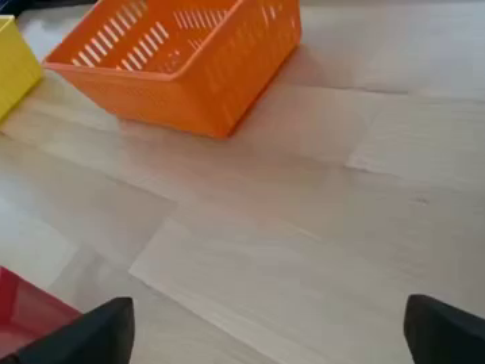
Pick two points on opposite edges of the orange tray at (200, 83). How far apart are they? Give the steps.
True span ≈ 15.0 cm
Opposite edges: (46, 69), (277, 69)
Span in pixels = 277 - 46 = 231 px
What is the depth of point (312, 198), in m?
0.202
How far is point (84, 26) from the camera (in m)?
0.307
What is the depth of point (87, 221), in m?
0.272
